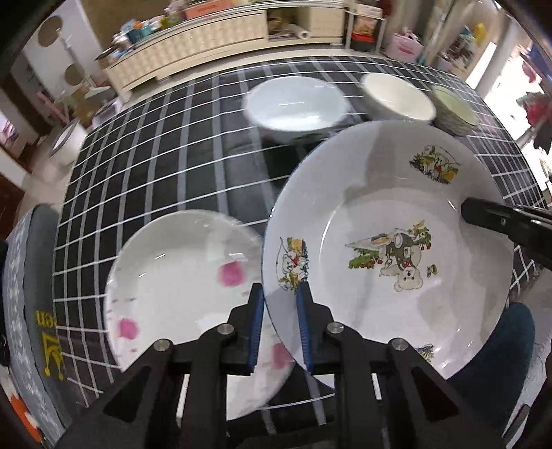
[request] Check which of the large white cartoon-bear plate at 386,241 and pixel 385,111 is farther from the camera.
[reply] pixel 385,111
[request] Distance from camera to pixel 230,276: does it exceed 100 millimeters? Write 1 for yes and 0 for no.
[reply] 1
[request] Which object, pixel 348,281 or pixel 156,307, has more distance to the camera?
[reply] pixel 156,307
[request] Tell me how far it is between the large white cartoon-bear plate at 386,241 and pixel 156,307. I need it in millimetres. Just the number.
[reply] 216
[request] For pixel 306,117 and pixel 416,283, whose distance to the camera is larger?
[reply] pixel 306,117
